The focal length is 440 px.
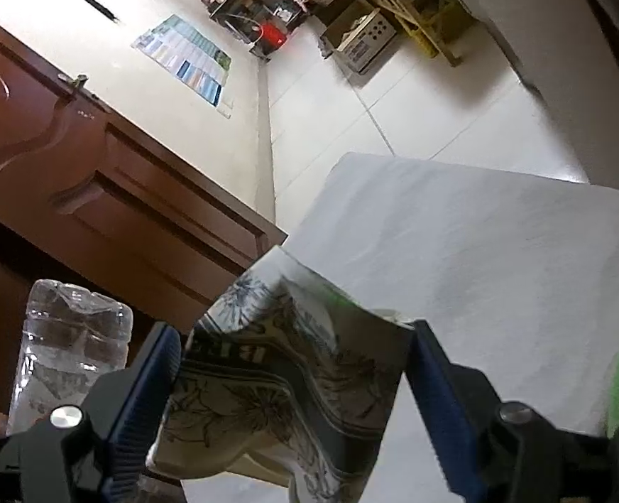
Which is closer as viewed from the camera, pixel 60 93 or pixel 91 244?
pixel 91 244

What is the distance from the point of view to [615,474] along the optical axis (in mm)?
60

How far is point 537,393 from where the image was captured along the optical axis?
0.879 ft

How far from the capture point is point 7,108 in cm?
80.1

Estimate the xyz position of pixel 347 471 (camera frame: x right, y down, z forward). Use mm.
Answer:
(10, 56, 101)

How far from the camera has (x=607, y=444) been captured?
7.0cm

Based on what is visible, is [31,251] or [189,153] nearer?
[31,251]

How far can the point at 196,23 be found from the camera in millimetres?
3053

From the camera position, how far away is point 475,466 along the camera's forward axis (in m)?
0.071

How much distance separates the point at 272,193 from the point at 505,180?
1.641 meters

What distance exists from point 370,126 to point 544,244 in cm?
139.5

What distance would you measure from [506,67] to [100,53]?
63.13 inches

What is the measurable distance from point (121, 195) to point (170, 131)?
0.774 metres

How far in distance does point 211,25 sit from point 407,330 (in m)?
3.885

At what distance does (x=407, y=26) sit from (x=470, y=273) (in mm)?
1520

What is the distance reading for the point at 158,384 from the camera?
0.097 meters

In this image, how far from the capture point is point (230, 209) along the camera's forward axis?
1.378 m

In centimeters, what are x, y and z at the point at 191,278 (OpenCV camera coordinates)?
(-26.3, 6.3, 94.9)

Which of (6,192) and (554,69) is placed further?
(6,192)

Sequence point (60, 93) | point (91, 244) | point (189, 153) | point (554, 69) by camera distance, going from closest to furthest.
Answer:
point (554, 69), point (91, 244), point (60, 93), point (189, 153)

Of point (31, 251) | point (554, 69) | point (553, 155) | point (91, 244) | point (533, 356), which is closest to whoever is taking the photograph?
point (533, 356)

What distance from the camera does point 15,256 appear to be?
62.2cm

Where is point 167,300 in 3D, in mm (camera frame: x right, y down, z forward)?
(-279, 99, 830)
